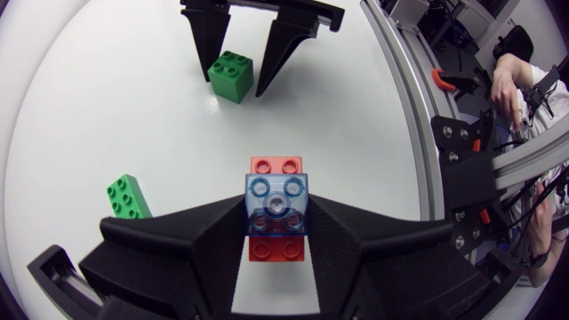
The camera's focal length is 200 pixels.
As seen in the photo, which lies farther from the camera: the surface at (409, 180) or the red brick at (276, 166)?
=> The surface at (409, 180), I'd say.
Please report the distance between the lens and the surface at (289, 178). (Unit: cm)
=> Approximately 10.2 centimetres.
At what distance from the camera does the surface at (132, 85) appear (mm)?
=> The surface at (132, 85) sits about 205 millimetres away.
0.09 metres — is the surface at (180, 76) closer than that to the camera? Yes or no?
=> No
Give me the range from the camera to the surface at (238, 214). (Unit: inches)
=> I'd say 3.2 inches.
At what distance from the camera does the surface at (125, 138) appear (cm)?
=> It's about 18.2 centimetres away.
